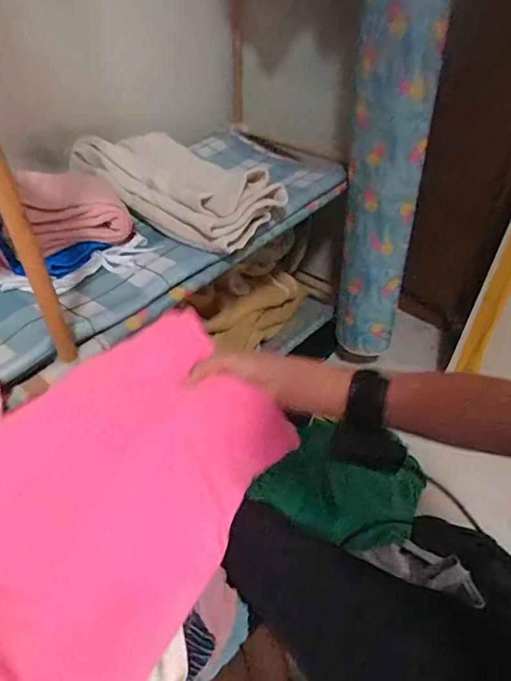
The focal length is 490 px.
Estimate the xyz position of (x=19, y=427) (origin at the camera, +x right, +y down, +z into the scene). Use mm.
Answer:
(-232, 86, 482)

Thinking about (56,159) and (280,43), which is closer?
(280,43)

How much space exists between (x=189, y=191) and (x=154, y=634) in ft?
2.122

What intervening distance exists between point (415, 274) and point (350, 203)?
38.0 cm

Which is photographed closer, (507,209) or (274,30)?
(274,30)

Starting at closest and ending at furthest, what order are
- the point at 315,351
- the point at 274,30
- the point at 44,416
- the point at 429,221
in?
the point at 44,416 → the point at 274,30 → the point at 429,221 → the point at 315,351

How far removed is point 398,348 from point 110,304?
1049mm

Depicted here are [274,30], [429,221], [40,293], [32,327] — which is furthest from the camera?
[429,221]

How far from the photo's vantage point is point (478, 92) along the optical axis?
78.0cm

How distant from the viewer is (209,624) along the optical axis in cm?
55.5

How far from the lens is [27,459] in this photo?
468 millimetres

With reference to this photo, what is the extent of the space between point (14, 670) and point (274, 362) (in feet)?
1.071

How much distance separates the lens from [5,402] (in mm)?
639

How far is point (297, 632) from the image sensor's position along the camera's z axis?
0.567 metres

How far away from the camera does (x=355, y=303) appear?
1129 mm

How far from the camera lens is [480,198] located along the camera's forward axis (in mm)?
1142

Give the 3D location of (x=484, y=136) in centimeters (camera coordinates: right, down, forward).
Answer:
(43.5, -38.8, 93.2)

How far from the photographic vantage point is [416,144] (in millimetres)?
970

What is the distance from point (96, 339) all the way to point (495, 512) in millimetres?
889

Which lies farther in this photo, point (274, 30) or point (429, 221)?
point (429, 221)

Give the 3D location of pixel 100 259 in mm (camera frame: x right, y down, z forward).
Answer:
(-257, -135, 815)

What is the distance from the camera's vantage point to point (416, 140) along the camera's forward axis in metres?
0.949

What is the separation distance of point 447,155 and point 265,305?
0.519 metres
